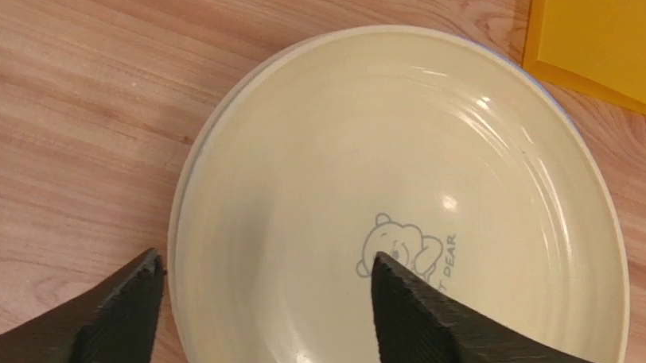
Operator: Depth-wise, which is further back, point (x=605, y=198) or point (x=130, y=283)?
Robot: Point (x=605, y=198)
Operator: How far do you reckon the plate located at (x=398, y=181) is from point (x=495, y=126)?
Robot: 5.2 centimeters
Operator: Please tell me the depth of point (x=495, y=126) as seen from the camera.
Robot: 25.3 centimeters
